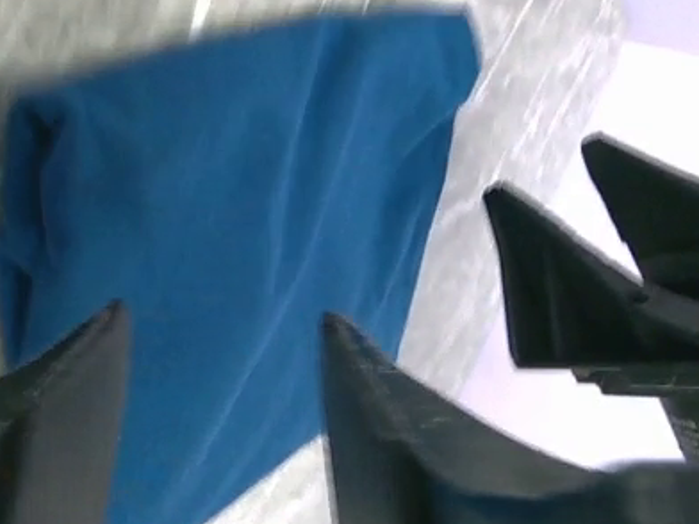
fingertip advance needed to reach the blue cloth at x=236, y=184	7.9 centimetres
